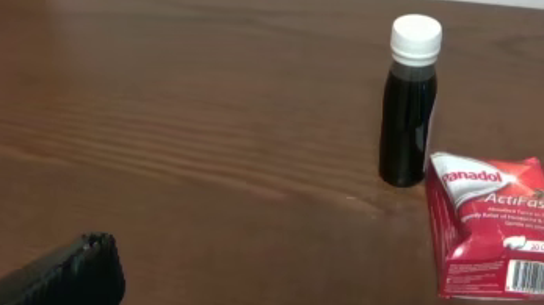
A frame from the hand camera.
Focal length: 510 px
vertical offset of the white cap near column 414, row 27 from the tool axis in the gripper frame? down by 3.4 centimetres
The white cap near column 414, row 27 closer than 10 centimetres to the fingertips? no
